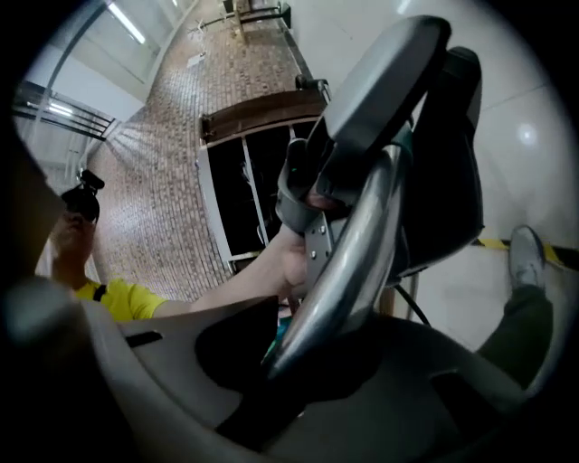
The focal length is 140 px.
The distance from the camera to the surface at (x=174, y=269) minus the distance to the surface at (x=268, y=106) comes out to 58.0 cm.
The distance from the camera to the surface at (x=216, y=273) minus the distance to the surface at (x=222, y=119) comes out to 60.0 cm.
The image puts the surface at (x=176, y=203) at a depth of 104.9 cm.
